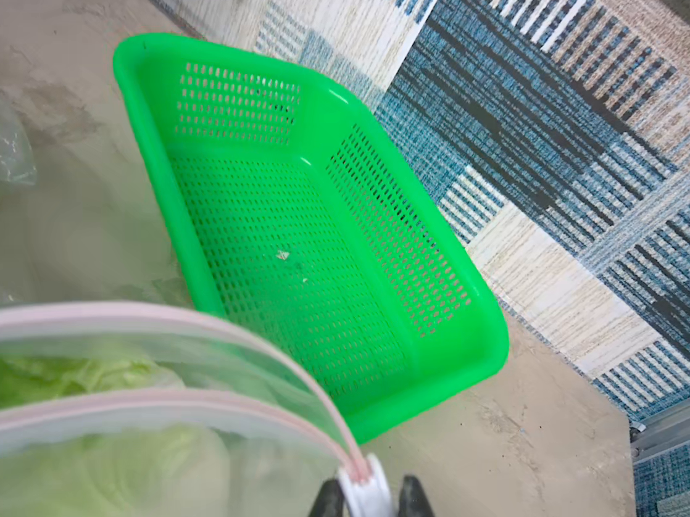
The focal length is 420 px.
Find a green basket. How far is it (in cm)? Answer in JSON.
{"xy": [323, 254], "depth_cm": 46.6}
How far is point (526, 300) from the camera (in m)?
0.60
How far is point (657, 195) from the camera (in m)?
0.48
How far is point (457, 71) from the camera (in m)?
0.51
